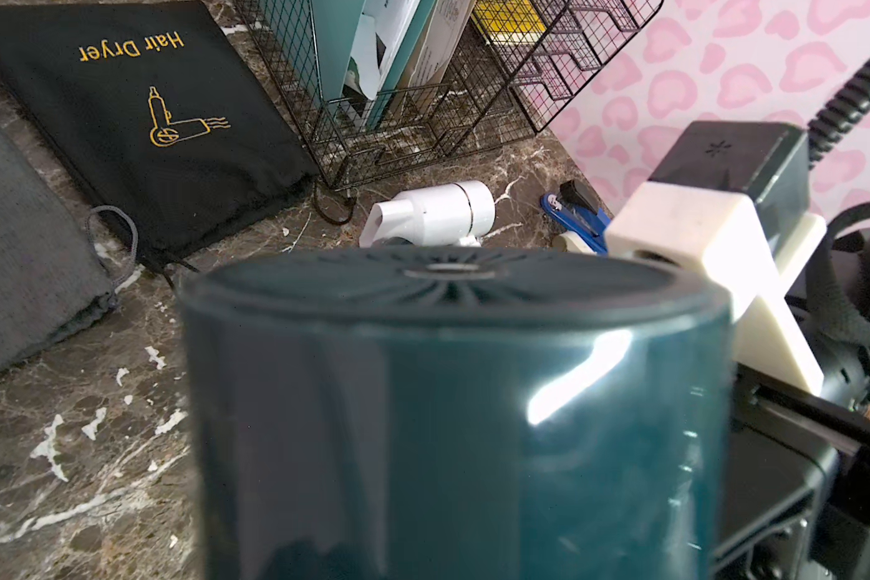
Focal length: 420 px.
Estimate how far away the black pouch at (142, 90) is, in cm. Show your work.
Real size ≈ 20.3 cm
Opposite edges: (57, 155), (221, 31)
Apparent size = √((221 − 57)² + (155 − 31)²) = 206 px
Depth = focal length × real size ÷ apparent size = 420 × 20.3 ÷ 206 = 41.4 cm
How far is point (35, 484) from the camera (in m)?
0.28
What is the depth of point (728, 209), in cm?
10.3
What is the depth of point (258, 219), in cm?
41.8
